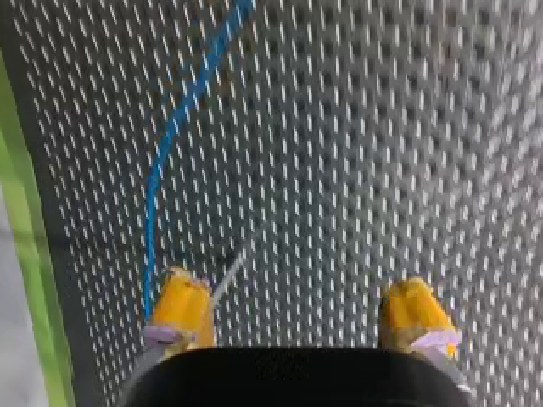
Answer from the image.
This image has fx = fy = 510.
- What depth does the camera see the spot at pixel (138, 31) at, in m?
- The camera is 0.394 m from the spot at pixel (138, 31).
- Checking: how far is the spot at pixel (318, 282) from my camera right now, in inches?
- 17.5 in.
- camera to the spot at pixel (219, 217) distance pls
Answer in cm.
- I'd say 44.7 cm.
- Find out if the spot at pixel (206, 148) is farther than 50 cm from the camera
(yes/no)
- No.
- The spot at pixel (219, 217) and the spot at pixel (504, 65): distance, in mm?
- 250 mm
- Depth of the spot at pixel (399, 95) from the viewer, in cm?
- I'd estimate 36.0 cm.
